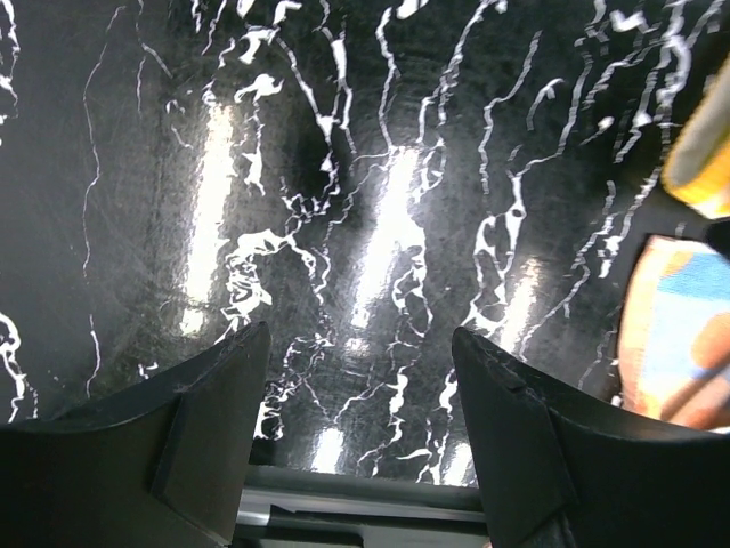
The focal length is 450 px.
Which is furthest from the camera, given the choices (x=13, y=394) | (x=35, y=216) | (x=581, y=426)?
(x=13, y=394)

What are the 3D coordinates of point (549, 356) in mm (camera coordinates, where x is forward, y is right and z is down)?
(289, 119, 51)

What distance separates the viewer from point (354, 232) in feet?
0.798

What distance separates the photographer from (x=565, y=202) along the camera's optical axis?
25.1cm

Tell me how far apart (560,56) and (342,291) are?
6.58 inches

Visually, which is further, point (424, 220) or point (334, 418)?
point (334, 418)

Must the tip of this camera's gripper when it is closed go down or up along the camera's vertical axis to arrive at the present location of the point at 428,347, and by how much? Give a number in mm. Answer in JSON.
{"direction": "down", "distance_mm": 24}

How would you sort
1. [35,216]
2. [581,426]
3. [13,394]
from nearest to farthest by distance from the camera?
[581,426] < [35,216] < [13,394]

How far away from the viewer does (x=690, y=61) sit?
23.1cm

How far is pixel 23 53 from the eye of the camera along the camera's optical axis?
195mm

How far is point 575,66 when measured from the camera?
225 mm

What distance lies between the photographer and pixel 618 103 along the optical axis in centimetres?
23.5

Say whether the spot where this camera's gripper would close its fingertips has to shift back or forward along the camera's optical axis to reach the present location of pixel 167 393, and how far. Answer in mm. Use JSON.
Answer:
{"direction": "back", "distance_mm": 65}

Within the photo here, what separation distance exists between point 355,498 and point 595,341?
0.197m

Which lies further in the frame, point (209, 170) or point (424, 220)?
point (424, 220)

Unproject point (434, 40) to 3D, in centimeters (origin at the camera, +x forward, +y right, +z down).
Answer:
(21.3, 3.3, -11.5)

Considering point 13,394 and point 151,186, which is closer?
point 151,186

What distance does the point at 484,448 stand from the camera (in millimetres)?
112

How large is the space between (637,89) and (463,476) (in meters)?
0.267

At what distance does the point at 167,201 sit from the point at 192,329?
0.240 ft

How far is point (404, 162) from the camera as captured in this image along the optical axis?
0.233 metres

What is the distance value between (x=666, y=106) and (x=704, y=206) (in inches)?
2.26

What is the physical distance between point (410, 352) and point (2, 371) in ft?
0.766

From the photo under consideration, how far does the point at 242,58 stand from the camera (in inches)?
8.12

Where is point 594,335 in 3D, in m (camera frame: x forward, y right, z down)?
(0.287, 0.148, 0.037)

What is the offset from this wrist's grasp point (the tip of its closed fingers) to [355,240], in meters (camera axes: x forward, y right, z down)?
(0.096, -0.004, -0.040)

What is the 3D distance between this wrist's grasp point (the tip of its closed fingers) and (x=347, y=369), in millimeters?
131
